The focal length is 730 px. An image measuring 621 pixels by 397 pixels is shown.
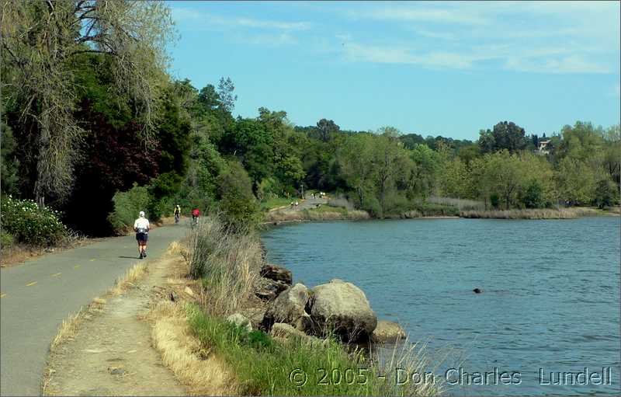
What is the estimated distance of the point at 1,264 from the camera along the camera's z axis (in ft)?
69.1

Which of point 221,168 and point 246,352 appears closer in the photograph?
point 246,352

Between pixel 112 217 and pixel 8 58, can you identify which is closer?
pixel 8 58

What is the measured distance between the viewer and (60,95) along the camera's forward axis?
2828 cm

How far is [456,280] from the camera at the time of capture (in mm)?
35531

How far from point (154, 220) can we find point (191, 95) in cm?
1686

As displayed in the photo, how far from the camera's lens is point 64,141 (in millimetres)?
28422

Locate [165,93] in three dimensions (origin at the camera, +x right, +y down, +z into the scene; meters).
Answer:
(-6.97, -5.04, 34.94)

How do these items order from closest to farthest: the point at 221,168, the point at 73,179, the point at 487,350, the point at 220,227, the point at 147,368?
the point at 147,368, the point at 487,350, the point at 220,227, the point at 73,179, the point at 221,168

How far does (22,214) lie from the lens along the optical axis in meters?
25.7

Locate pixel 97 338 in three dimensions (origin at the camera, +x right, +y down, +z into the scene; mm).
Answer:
(-3627, 2379, 12359)

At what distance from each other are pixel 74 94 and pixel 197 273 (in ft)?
39.6

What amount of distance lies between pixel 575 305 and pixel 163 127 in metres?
19.9

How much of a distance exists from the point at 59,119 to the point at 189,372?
2054 cm

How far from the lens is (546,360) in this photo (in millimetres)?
19594

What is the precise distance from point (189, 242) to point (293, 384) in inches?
535

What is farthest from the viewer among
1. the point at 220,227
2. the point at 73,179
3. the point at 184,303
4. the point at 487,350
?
the point at 73,179

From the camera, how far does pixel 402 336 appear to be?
68.0ft

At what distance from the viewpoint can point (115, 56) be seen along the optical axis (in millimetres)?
30719

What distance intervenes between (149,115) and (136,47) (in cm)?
289

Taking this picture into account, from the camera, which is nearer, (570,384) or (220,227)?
(570,384)

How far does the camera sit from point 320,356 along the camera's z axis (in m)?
12.3

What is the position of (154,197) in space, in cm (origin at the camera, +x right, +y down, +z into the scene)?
(-994, -5, 4638)
